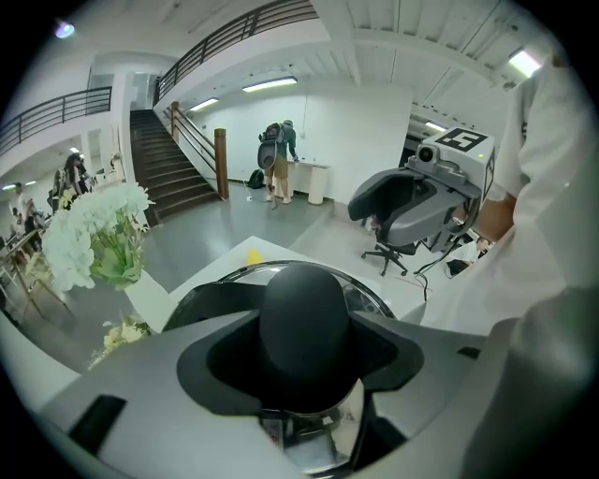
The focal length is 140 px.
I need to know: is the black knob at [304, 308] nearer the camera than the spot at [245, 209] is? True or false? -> True.
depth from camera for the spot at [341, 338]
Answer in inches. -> 3.2
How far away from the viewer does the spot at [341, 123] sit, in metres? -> 2.178
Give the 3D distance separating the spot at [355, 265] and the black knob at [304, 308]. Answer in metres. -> 1.843
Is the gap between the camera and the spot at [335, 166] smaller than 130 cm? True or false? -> False.
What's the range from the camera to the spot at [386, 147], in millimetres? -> 2079
